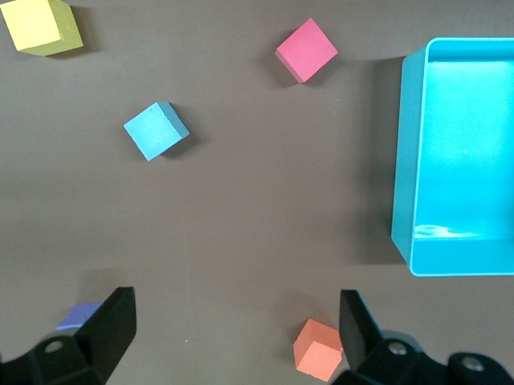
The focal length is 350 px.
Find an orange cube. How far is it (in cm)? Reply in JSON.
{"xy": [318, 348], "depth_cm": 55.7}
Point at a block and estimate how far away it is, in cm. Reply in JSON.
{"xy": [40, 21], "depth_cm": 45.6}
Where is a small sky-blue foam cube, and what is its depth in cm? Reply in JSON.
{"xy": [156, 128], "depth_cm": 48.8}
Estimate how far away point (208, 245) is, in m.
0.586
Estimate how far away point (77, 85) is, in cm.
53.2
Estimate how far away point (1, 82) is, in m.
0.530
